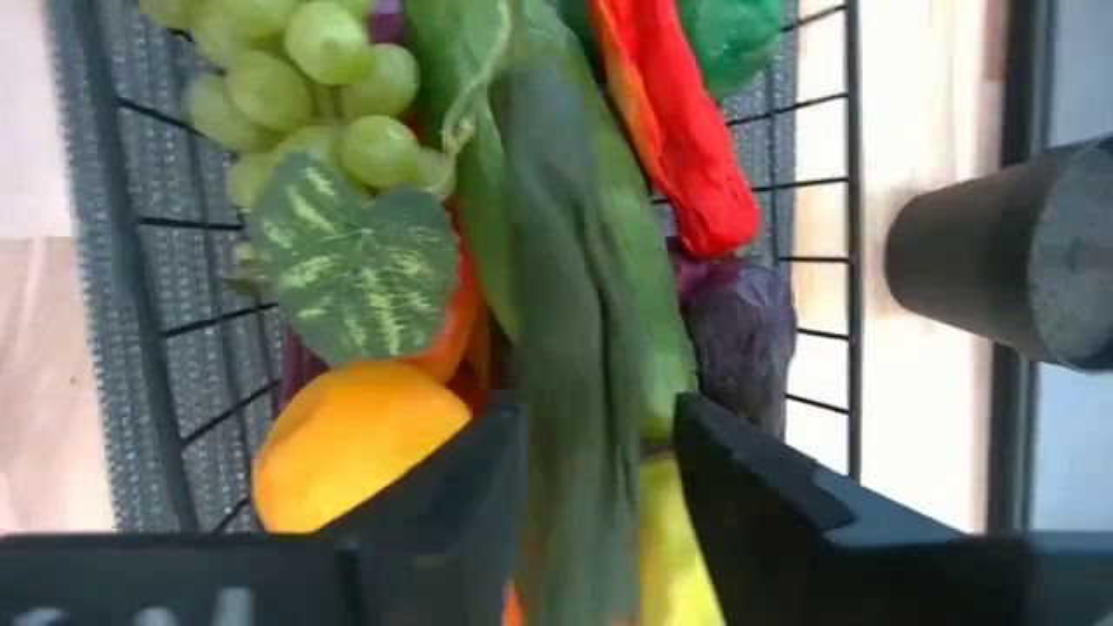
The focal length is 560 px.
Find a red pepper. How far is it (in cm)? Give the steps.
Location: (666, 105)
Endpoints: (634, 137), (714, 103)
Span in the image = √((714 - 634)² + (137 - 103)²) = 87 px
Physical span ≈ 2.8 cm
Depth = focal length × physical span / span in the image = 560 × 2.8 / 87 = 18.0 cm
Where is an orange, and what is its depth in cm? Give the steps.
Location: (373, 416)
Endpoints: (256, 506), (426, 374)
Span in the image = √((426 - 256)² + (506 - 374)²) = 215 px
Physical span ≈ 6.2 cm
Depth = focal length × physical span / span in the image = 560 × 6.2 / 215 = 16.1 cm
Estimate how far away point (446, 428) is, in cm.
15.6
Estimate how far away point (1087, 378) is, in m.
0.42
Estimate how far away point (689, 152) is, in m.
0.19
